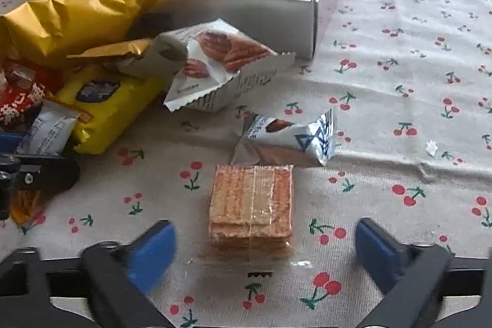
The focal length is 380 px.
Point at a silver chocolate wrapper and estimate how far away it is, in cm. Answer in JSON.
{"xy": [270, 140], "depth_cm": 18.2}
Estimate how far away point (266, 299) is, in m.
0.146
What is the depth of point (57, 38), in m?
0.215
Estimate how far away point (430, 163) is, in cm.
19.2
